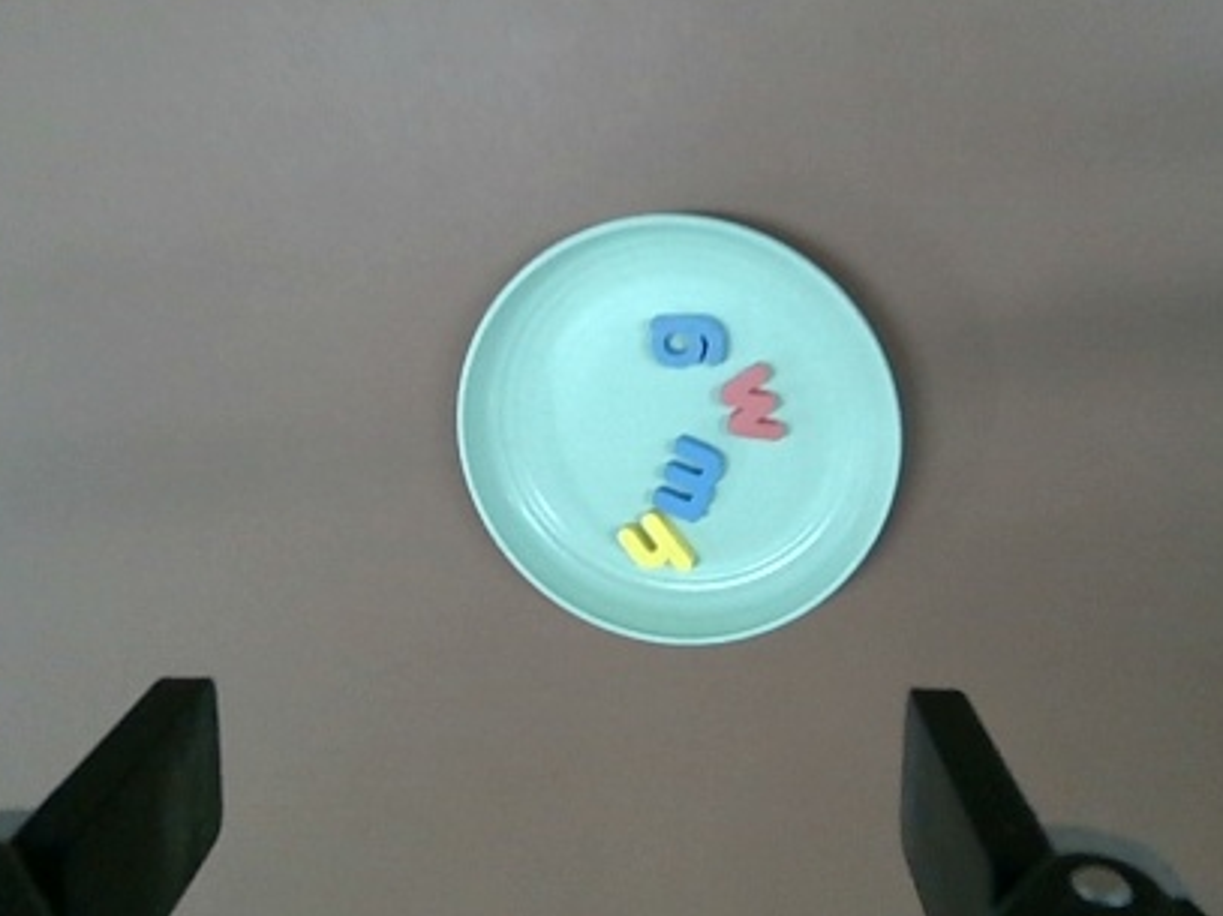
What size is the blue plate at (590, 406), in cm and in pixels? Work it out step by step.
True size ≈ 19.9 cm
Edges: (458, 427), (899, 427)
Size in pixels = 899 − 458 = 441 px
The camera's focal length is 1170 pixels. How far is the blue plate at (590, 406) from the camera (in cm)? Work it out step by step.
Depth = focal length × true size / size in pixels = 1170 × 19.9 / 441 = 52.8 cm
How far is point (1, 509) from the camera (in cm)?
62.3
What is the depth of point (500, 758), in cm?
59.8
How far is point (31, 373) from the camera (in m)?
0.602
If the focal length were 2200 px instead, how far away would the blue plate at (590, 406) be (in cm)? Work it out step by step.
Depth = focal length × true size / size in pixels = 2200 × 19.9 / 441 = 99.3 cm
